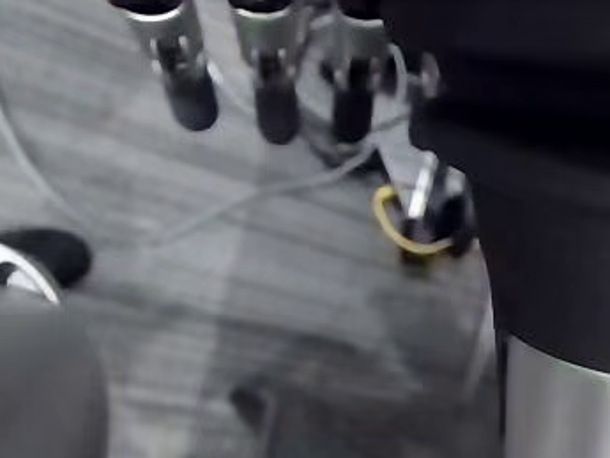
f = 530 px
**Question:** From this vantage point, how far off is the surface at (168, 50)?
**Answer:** 14.8 centimetres

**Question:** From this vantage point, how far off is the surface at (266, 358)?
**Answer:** 65.0 centimetres

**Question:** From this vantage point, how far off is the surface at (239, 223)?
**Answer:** 65.3 centimetres

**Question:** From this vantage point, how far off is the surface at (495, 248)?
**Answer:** 6.4 centimetres

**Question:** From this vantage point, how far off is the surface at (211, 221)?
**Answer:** 64.0 centimetres

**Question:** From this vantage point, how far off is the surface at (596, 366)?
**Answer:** 5.9 centimetres

